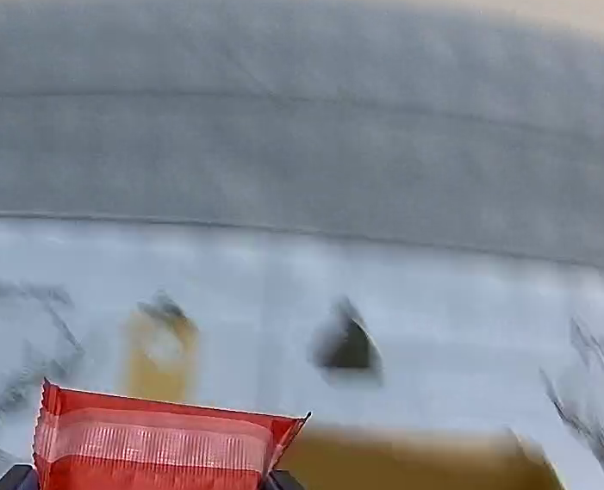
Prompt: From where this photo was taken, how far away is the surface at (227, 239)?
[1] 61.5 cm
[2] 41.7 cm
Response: [1] 61.5 cm

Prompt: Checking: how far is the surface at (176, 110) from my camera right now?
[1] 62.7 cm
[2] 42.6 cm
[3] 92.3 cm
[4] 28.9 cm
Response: [1] 62.7 cm

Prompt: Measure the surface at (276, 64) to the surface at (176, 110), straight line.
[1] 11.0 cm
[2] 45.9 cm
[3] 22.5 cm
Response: [1] 11.0 cm

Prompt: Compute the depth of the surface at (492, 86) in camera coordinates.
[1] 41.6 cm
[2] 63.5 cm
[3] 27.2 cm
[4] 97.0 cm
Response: [2] 63.5 cm

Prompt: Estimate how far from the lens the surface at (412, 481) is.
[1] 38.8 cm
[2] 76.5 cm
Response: [1] 38.8 cm

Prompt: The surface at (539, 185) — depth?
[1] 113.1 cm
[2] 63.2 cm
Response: [2] 63.2 cm

